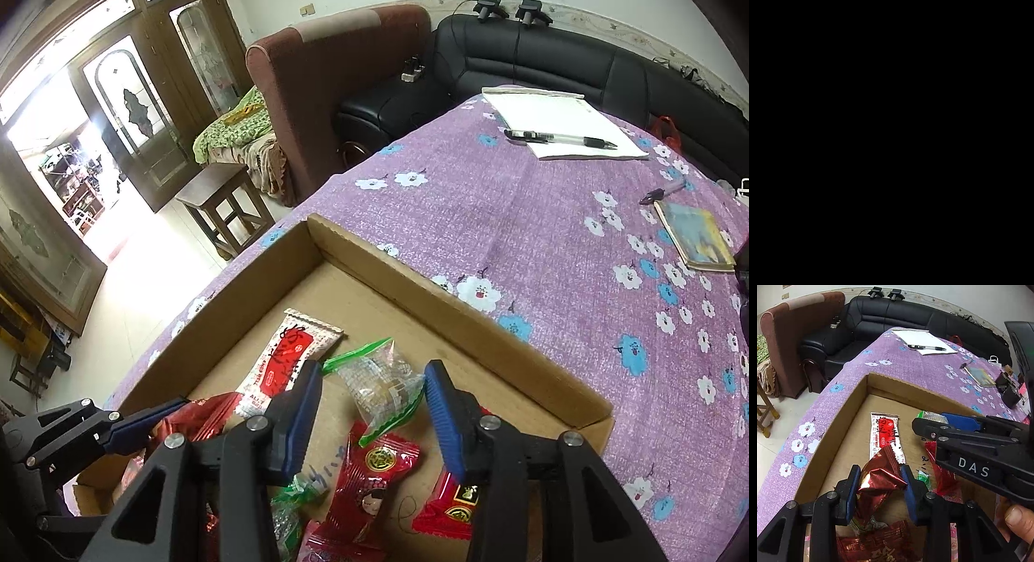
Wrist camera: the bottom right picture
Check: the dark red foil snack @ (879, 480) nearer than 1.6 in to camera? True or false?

False.

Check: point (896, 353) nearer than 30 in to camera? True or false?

True.

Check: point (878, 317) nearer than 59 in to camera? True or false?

True.

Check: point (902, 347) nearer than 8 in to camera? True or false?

False.

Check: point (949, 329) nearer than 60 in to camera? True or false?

True.

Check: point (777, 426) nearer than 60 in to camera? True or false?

True.

